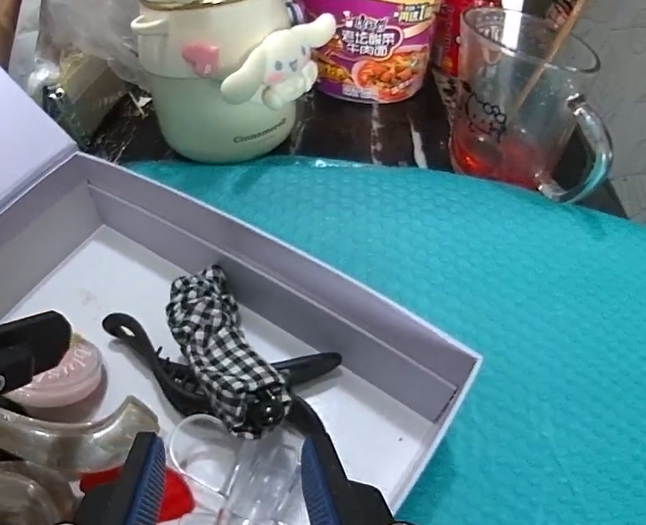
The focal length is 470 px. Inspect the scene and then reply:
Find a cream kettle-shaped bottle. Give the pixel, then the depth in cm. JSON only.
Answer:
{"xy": [220, 33], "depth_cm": 23.0}

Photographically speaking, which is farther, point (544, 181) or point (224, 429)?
point (544, 181)

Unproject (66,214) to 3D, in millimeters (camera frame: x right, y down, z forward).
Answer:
(-139, -30, 228)

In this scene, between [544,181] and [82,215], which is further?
[544,181]

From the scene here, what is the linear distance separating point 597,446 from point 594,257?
0.107 m

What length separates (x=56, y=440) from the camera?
0.442 ft

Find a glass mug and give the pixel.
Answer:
(523, 101)

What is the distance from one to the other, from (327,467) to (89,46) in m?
0.321

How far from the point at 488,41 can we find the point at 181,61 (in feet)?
0.552

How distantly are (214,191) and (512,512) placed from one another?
22.6 cm

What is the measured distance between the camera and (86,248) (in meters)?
0.244

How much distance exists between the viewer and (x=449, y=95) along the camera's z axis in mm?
388

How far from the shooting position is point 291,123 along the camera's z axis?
308 millimetres

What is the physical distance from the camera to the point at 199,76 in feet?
0.790

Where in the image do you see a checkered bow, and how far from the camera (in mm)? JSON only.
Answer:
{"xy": [227, 351], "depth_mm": 159}

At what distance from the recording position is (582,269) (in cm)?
23.2

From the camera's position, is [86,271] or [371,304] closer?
[371,304]

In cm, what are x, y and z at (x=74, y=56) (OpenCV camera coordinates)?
(-17.4, -16.0, 28.7)

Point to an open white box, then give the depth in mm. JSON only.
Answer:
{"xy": [455, 404], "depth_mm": 136}

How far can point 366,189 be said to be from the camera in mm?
264

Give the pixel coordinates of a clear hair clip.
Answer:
[250, 503]

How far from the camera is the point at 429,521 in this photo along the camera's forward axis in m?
0.162
